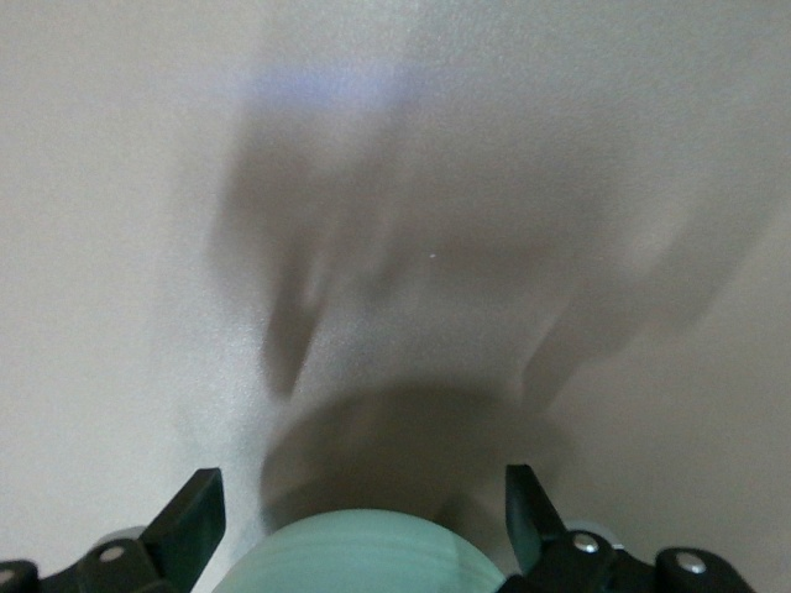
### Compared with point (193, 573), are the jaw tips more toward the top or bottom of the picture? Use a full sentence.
The jaw tips are closer to the top edge than point (193, 573).

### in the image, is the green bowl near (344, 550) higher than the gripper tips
No.

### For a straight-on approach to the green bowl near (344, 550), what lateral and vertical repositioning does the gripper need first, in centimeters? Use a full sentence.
The alignment correction needed for the green bowl in the gripper's own frame is 0.6 cm to the left and 1.3 cm down.

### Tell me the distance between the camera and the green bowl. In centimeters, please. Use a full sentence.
The green bowl sits 14.1 cm from the camera.

